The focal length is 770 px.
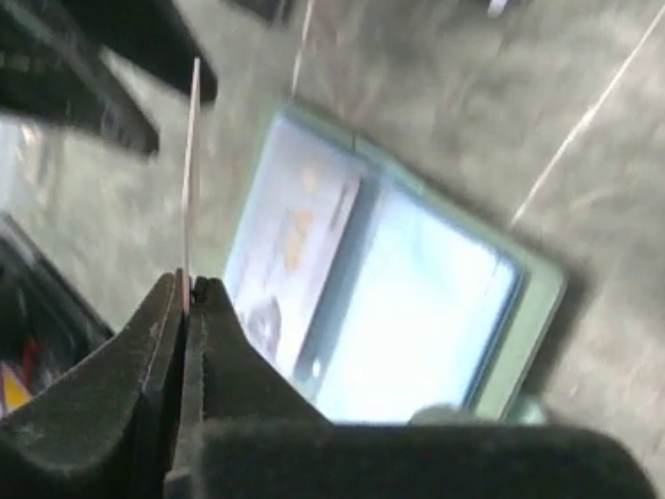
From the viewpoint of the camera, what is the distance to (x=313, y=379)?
0.990 ft

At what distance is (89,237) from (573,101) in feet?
1.133

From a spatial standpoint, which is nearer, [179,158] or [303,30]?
[303,30]

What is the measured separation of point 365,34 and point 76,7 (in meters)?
0.109

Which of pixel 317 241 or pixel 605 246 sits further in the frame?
pixel 317 241

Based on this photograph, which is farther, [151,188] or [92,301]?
[92,301]

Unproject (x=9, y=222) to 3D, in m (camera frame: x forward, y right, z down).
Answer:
(0.601, -0.265, -0.022)

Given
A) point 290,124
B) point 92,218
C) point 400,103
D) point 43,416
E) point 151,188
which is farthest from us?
point 92,218

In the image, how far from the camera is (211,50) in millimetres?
375

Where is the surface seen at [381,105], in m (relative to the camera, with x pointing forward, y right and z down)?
(0.288, 0.017, -0.054)

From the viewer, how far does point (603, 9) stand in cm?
22.4

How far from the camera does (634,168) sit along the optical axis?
0.719ft

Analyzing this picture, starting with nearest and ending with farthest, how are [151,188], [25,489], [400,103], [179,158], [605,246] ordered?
[25,489] < [605,246] < [400,103] < [179,158] < [151,188]

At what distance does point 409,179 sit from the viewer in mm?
270

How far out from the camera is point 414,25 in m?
0.275

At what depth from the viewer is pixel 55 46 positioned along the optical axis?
21.7 centimetres

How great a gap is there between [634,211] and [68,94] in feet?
0.551

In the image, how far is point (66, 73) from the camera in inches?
8.92

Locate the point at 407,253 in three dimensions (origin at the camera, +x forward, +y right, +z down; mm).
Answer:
(266, 24, 1)

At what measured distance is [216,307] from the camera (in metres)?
0.120

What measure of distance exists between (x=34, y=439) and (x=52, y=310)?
480 millimetres

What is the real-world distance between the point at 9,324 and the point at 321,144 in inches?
13.24

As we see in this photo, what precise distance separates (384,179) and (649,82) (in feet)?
0.304
